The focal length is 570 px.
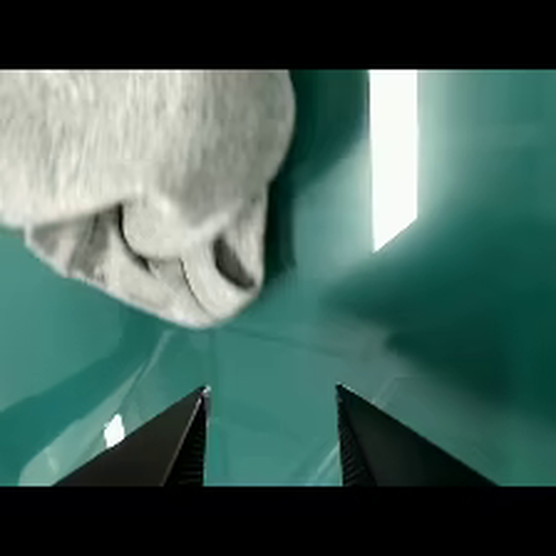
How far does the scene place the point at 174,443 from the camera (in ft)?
0.428

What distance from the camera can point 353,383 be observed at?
0.191 m

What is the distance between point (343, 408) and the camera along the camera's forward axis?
152mm

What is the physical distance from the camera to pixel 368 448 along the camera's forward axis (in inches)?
4.91

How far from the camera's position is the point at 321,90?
0.527 feet

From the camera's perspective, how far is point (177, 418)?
141 millimetres

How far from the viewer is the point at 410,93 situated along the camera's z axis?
14.8 cm

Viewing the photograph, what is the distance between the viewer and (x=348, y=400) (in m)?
0.152
